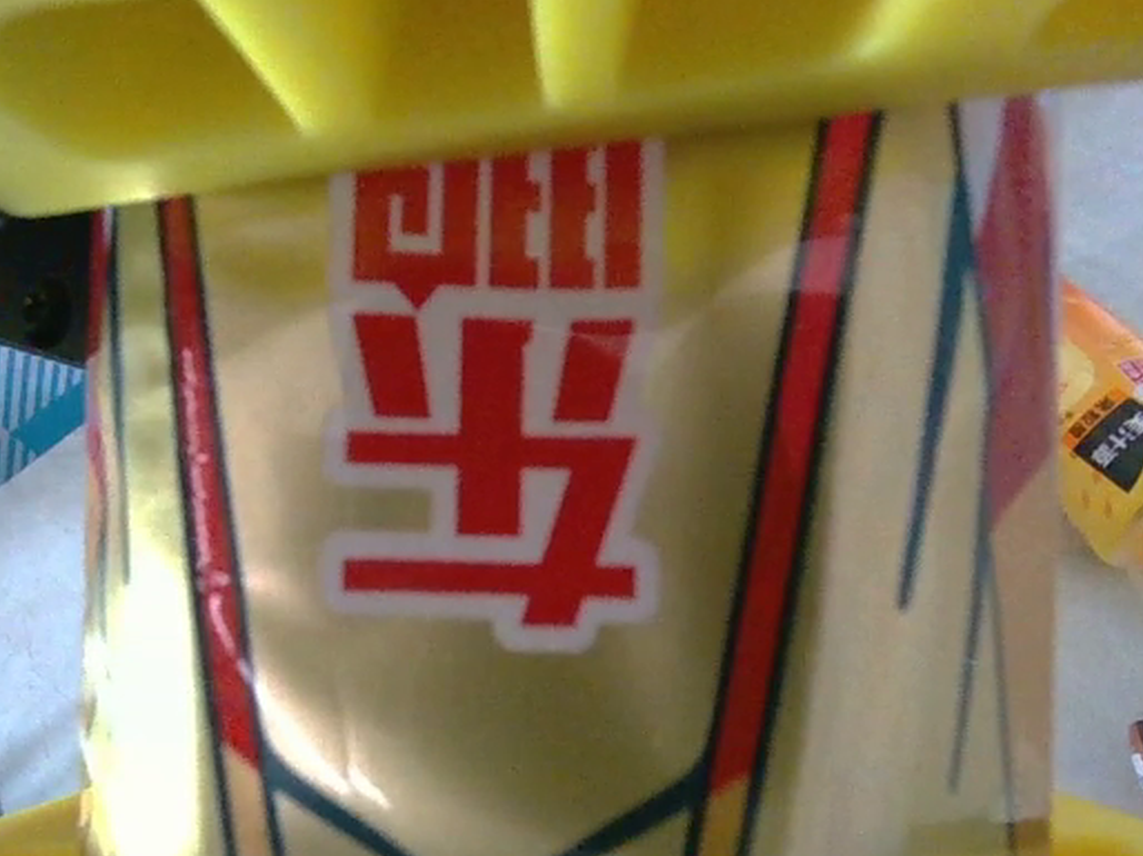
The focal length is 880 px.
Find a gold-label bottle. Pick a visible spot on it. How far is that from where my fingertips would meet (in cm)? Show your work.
Where the fingertips would meet: at (537, 795), depth ≈ 9.3 cm
Gold-label bottle: at (490, 685), depth ≈ 5.5 cm
Ahead = object depth − fingertip depth = 5.5 − 9.3 = -3.8 cm
Right of the fingertips ≈ -0.4 cm
Down from the fingertips ≈ -2.1 cm
Distance = √(ahead² + right² + down²) = √((-3.8)² + (-0.4)² + (-2.1)²) = 4.4 cm
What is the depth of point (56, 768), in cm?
37.9
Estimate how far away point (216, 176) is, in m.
0.05
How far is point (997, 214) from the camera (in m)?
0.06
